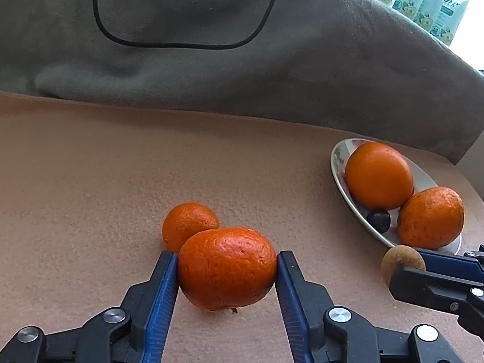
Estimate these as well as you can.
**Question:** Distance of the grey blanket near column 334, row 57 from the lens in cm?
**Answer:** The camera is 27.6cm from the grey blanket.

**Question:** To grasp the tangerine near column 226, row 265, what opening width is needed in cm?
**Answer:** My estimate is 3.7cm.

**Question:** Please report the distance between the lens and the tangerine near column 226, row 265. Measure in cm.
**Answer:** It's 10.2cm away.

**Question:** Estimate depth: the peach cloth. Measure in cm.
**Answer:** That's 17.1cm.

